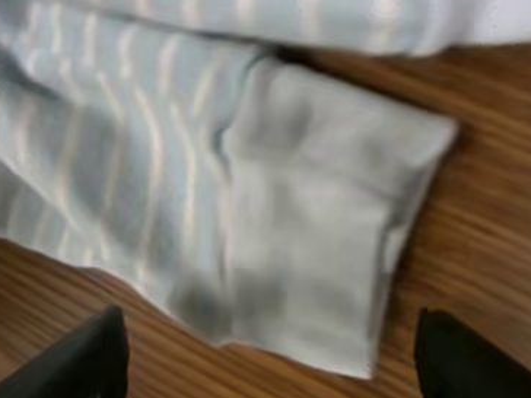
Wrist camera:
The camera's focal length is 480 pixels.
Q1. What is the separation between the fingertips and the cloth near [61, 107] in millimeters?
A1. 67 millimeters

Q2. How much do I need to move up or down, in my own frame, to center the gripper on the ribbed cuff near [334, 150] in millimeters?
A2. up: 37 millimeters

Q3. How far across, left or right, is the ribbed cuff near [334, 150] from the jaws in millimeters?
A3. right: 9 millimeters

